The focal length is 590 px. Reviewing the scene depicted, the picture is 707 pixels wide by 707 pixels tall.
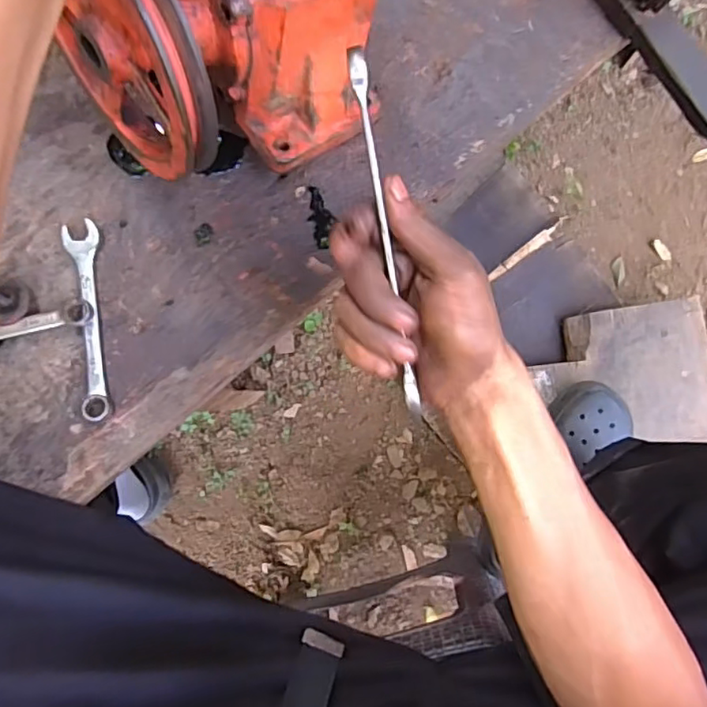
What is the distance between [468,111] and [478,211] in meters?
0.406

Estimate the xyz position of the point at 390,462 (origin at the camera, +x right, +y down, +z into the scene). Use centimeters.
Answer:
(5.6, 16.1, 85.8)

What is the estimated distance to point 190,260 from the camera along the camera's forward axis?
1.439ft

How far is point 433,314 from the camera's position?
0.298 meters

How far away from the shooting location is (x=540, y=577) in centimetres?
32.9

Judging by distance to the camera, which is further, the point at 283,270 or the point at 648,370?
the point at 648,370

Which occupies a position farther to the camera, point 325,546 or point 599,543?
point 325,546

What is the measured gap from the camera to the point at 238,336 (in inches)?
17.15

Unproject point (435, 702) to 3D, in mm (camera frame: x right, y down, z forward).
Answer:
(61, 254, 422)

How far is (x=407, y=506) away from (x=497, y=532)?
521 millimetres

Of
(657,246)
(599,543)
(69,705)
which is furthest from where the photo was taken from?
(657,246)

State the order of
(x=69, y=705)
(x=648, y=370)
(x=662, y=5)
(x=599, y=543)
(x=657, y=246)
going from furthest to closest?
(x=657, y=246), (x=648, y=370), (x=662, y=5), (x=69, y=705), (x=599, y=543)

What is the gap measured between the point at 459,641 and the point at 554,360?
434 millimetres

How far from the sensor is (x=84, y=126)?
1.461ft

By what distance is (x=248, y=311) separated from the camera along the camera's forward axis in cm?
43.7

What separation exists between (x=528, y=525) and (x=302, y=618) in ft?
0.654

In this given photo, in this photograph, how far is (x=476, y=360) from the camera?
309mm

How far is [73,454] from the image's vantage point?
432 mm

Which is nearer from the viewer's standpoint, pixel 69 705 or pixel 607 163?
pixel 69 705

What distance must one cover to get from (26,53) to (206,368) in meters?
0.278

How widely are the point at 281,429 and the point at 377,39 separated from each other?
1.838ft

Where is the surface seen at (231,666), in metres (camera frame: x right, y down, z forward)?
(-0.082, 0.212, 0.400)

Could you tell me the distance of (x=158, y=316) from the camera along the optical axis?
1.435 feet
